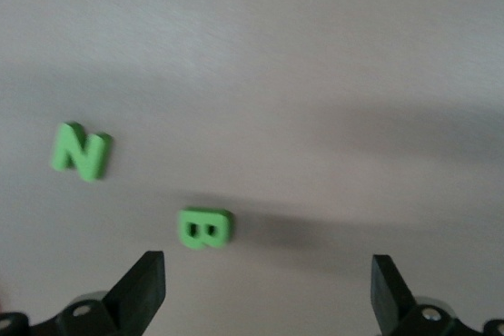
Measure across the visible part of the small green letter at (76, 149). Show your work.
True span ≈ 3.2 cm
Endpoints: (56, 142), (106, 161)
Apparent span = √((106 − 56)² + (161 − 142)²) = 53 px
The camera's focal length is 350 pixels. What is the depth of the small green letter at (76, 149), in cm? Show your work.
Depth = focal length × true span ÷ apparent span = 350 × 3.2 ÷ 53 = 21.1 cm
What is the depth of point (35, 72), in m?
0.221
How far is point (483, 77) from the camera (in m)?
0.199
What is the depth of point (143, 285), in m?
0.129
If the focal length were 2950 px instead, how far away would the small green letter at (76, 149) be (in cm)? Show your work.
Depth = focal length × true span ÷ apparent span = 2950 × 3.2 ÷ 53 = 178.1 cm
